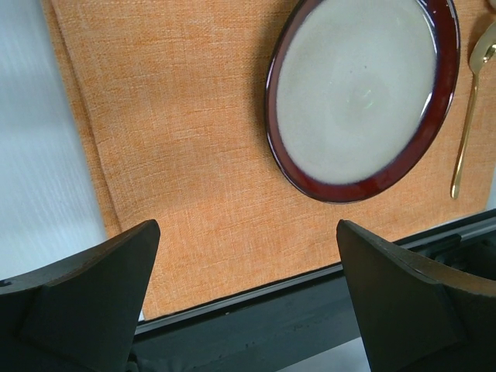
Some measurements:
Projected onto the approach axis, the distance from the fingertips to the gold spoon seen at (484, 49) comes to 22.0 cm.
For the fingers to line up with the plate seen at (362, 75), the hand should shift 9.8 cm right.
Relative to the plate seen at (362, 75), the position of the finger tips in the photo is lower.
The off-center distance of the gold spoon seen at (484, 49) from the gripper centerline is 23.7 cm right.
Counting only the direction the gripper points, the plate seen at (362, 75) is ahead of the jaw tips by 16.0 cm.
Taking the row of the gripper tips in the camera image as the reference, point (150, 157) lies above it.
